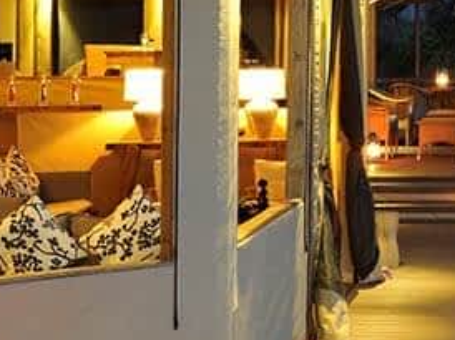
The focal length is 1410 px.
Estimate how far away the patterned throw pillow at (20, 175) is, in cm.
895.3
